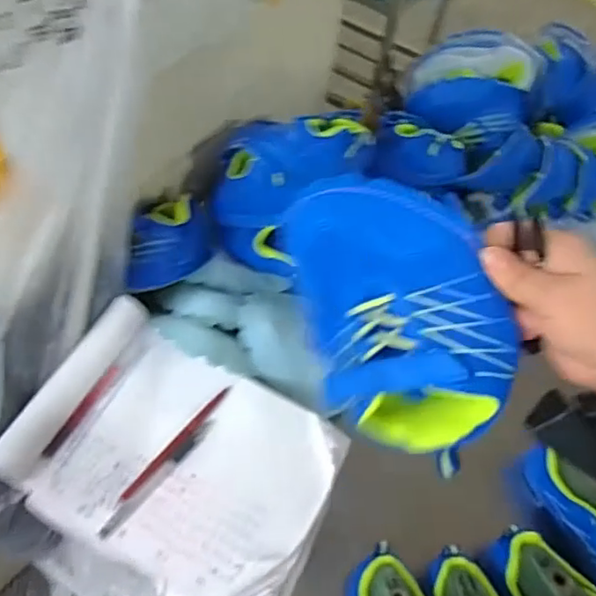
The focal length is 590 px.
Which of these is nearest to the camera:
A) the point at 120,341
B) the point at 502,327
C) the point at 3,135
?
the point at 502,327

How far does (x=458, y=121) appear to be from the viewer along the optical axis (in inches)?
32.52

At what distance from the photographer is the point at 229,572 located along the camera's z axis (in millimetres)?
497

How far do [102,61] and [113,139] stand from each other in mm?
61

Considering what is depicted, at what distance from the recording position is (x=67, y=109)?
456 mm

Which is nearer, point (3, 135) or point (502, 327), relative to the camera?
point (502, 327)

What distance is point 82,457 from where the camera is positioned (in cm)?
53.3

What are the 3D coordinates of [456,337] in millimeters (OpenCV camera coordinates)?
(93, 23, 349)

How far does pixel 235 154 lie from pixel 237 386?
250 mm

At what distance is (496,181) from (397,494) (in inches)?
18.34

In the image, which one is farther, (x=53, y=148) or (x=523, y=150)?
(x=523, y=150)

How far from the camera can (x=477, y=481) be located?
82.9 cm

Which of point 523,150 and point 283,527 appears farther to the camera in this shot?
point 523,150

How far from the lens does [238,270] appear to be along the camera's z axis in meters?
0.687

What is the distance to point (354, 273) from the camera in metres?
0.392

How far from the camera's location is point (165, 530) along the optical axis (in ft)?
1.669

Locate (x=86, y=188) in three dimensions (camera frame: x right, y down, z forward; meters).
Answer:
(-0.178, -0.092, 0.486)

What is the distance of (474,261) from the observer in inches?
13.45

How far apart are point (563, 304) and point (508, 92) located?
0.594 m

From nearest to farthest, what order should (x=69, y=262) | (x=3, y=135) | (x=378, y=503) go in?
(x=3, y=135) → (x=69, y=262) → (x=378, y=503)

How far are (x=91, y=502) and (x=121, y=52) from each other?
0.378m

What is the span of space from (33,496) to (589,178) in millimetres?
765

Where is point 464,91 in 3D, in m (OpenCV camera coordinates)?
(0.231, -0.287, 0.822)
